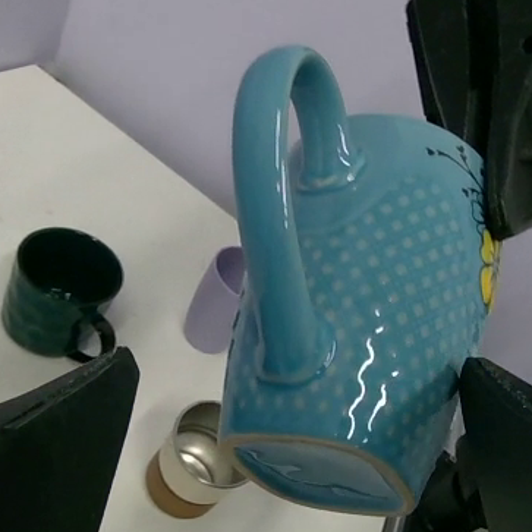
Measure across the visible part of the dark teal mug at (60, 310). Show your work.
True span ~ 11.6 cm
Opposite edges: (53, 357), (74, 230)
Span in the image = sqrt((74 - 53)**2 + (357 - 230)**2) = 129 px
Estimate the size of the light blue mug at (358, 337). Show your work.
True span ~ 11.5 cm
Opposite edges: (351, 512), (369, 117)
Span in the image = sqrt((369 - 351)**2 + (512 - 117)**2) = 395 px
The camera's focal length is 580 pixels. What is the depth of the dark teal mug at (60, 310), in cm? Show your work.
Distance from the camera = focal length * true span / span in the image = 580 * 11.6 / 129 = 52.2 cm
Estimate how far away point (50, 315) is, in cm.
47.5
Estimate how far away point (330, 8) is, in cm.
68.1
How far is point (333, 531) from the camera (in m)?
0.569
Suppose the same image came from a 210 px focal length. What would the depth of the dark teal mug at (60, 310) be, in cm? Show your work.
Distance from the camera = focal length * true span / span in the image = 210 * 11.6 / 129 = 18.9 cm
